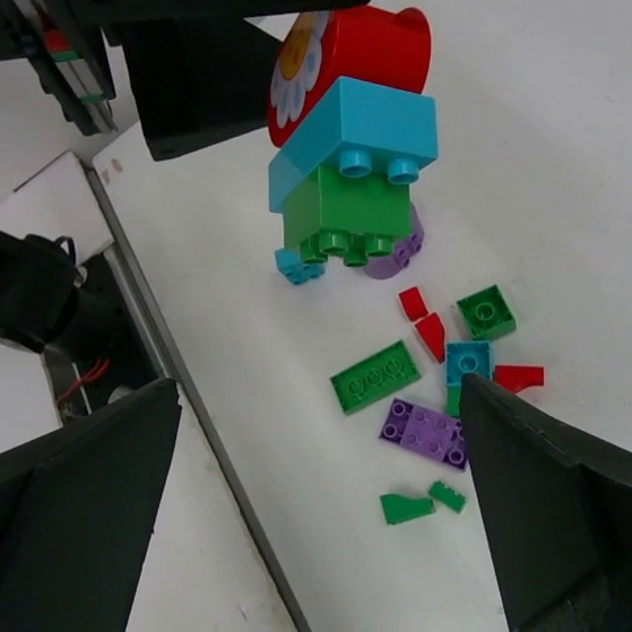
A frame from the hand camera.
Q: Nudging the green brick seen at (385,371) sideways with fingers on its left side in the camera's view: away from the gripper or toward the gripper?
A: away from the gripper
Q: Would a small move of the gripper to the camera's left take it farther from the green brick seen at (385,371)?
A: yes
Q: From the camera's perspective, if the gripper moves sideways to knock the purple brick seen at (389,266) aside, is the gripper side closest to the purple brick seen at (389,266) its left or right?
A: right
